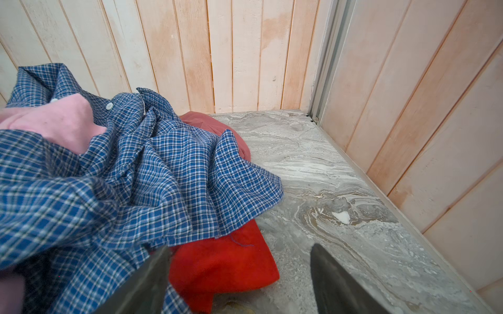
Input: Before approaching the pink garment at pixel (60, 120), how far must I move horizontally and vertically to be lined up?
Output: 162 mm left; 41 mm up.
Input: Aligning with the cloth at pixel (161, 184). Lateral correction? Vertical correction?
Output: 63 mm left; 2 mm up.
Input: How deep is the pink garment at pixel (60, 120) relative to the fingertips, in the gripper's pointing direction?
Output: Roughly 94 mm.
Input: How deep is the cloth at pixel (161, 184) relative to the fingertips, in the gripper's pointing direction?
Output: Roughly 56 mm.
